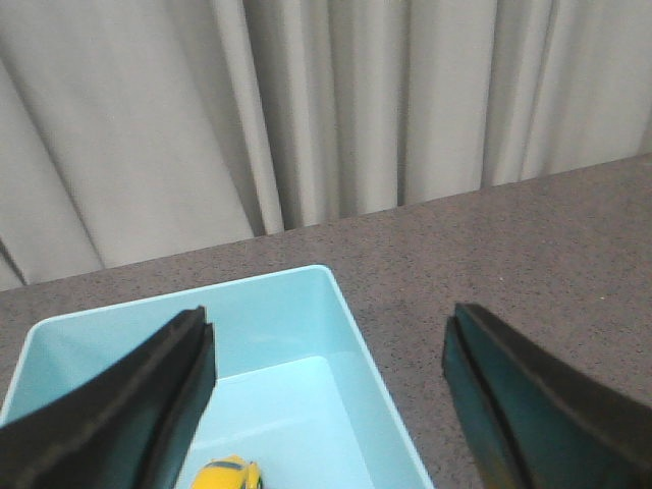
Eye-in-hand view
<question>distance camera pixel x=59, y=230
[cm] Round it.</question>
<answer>56 cm</answer>
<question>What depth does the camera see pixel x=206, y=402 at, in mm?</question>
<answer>107 mm</answer>
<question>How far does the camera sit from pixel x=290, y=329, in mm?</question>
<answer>445 mm</answer>
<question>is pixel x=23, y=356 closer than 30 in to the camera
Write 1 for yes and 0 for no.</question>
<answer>1</answer>
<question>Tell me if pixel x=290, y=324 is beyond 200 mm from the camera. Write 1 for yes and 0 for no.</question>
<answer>1</answer>
